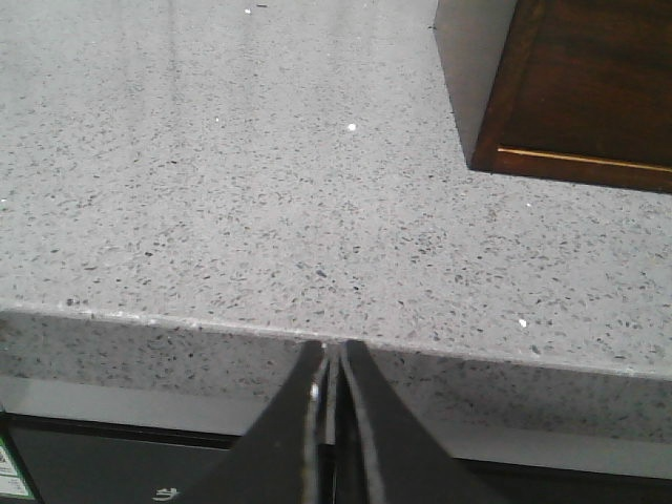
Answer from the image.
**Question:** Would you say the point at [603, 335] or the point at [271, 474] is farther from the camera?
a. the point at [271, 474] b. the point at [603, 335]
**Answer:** b. the point at [603, 335]

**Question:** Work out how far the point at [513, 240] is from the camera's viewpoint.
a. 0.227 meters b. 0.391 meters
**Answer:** a. 0.227 meters

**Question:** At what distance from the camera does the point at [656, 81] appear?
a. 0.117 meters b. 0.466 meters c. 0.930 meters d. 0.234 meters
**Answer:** d. 0.234 meters

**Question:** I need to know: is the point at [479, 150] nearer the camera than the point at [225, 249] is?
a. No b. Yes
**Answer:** a. No

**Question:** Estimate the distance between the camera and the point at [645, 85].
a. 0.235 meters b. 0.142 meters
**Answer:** a. 0.235 meters

